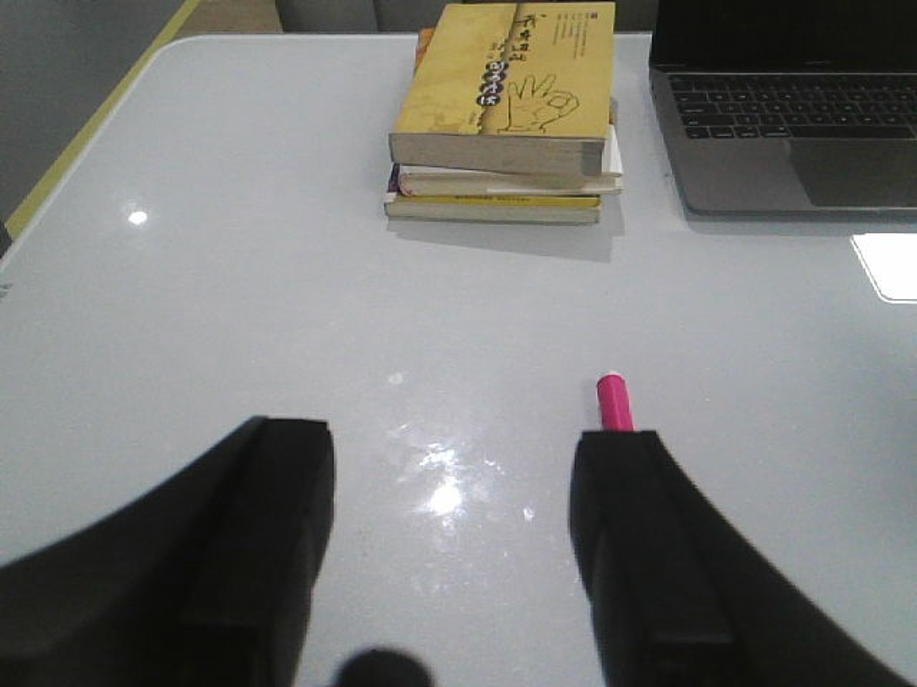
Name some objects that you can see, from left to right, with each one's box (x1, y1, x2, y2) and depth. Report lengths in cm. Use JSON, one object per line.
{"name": "yellow book", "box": [390, 3, 615, 176], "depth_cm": 51.2}
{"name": "pink marker", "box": [597, 372, 635, 431], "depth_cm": 38.0}
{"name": "laptop", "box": [649, 0, 917, 216], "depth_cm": 58.9}

